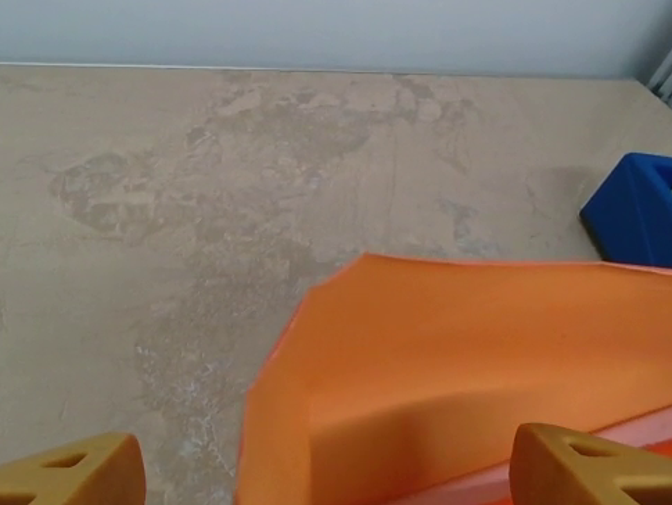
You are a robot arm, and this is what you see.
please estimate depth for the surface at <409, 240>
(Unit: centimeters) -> Depth: 38 cm.
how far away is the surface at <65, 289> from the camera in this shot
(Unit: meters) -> Depth: 0.29 m.
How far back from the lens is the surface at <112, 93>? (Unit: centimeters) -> Close to 42 cm.
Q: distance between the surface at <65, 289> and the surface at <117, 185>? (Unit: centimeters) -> Somewhere around 9 cm.
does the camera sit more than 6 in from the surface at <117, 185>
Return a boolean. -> True
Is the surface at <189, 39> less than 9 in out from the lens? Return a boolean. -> False
